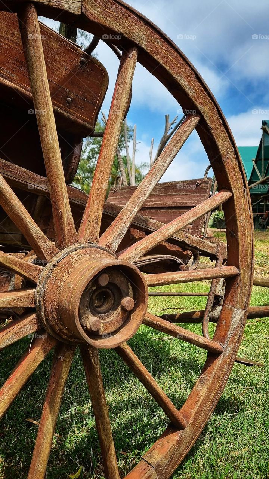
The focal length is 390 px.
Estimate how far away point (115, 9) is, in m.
0.863
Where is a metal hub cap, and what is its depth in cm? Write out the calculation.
Location: (91, 297)
Edge pixels: (38, 283), (145, 311)
Apparent size = √((145 − 38)² + (311 − 283)²) = 111 px
Real size ≈ 24.0 cm
Distance = focal length × real size ÷ apparent size = 390 × 24.0 ÷ 111 = 84.3 cm
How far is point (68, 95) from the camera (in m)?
0.909
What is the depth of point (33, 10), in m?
0.834
